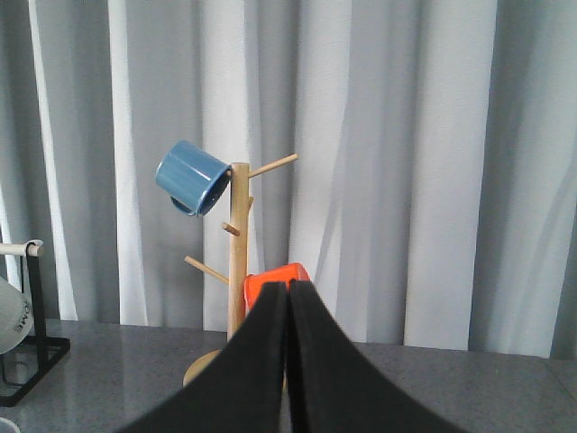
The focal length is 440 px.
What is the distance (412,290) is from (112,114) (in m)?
0.52

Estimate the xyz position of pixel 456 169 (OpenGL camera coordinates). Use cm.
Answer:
(23.1, 5.0, -60.2)

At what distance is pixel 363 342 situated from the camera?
2.290 ft

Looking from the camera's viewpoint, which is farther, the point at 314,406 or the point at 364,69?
the point at 364,69

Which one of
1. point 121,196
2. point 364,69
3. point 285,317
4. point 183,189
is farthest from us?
point 121,196

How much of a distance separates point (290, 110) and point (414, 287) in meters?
0.32

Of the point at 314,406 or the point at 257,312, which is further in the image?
the point at 257,312

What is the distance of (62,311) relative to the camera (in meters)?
0.73

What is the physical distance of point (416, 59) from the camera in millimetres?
606

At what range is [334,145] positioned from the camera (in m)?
0.62

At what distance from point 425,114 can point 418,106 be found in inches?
0.64

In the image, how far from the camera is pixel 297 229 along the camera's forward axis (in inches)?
26.20

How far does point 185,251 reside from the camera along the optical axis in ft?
2.36

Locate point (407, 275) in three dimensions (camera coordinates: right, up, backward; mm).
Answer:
(186, -106, -680)

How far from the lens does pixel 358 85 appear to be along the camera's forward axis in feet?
1.96

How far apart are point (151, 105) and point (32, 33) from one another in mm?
182

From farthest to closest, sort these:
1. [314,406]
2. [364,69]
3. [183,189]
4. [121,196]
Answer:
[121,196]
[364,69]
[183,189]
[314,406]

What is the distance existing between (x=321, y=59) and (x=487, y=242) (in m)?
0.35

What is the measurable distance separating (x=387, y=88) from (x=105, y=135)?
0.42 metres

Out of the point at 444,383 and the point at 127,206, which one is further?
the point at 127,206

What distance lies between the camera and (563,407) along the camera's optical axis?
560 millimetres

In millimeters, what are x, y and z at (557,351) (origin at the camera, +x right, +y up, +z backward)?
(414, -221, -682)

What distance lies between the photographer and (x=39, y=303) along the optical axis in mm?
577
